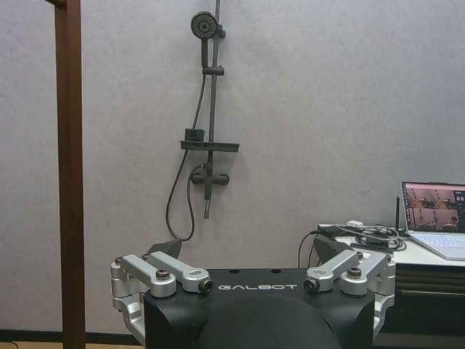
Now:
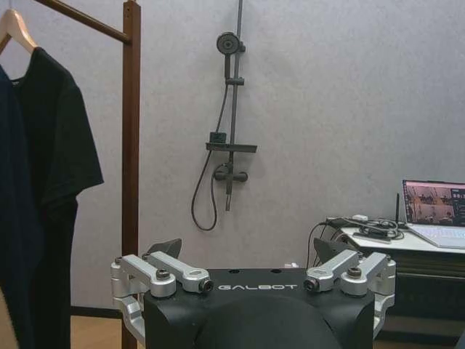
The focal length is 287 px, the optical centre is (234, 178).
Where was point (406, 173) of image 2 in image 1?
[403, 174]
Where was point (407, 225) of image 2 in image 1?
[408, 232]
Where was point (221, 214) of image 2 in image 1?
[200, 222]
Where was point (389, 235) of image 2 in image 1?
[390, 245]
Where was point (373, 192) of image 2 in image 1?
[368, 195]
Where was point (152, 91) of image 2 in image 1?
[119, 82]
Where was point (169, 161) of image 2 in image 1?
[139, 162]
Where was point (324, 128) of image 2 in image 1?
[314, 124]
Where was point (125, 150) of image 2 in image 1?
[62, 149]
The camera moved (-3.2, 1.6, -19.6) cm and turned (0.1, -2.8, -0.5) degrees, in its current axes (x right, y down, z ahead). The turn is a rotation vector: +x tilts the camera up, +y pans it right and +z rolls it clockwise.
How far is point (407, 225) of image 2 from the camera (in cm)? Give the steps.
Match in image 1: (408, 232)
Lens distortion: small
With the camera's turn undone = (408, 232) rotated by (-0.1, 2.8, 0.5) degrees = (427, 236)
Disparity in x = 427 − 407 = 20 px
Pixels from centre = 427 − 234 = 193 px
Depth = (focal length × move right − pixels from centre × move ahead) / disparity = (287 × (-3.2) − 193 × (-19.6)) / 20 = (-918.4 − (-3782.8)) / 20 = 2864.4 / 20 = 143.2 cm
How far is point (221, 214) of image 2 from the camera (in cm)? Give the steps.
Match in image 1: (200, 222)
Lens distortion: small
With the camera's turn undone = (200, 222) rotated by (-0.1, 2.8, 0.5) degrees = (214, 222)
Disparity in y = 222 − 214 = 8 px, too small to triangulate
Depth ≈ 171.8 cm
